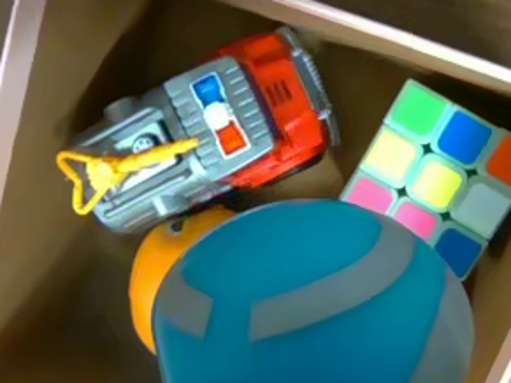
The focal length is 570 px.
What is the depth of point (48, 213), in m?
0.244
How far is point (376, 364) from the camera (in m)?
0.074
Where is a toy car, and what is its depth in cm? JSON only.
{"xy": [243, 104], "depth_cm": 20.8}
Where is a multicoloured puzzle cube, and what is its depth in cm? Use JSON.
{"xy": [446, 167], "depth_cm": 21.0}
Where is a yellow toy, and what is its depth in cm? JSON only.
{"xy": [162, 245], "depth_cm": 23.2}
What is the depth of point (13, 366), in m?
0.255
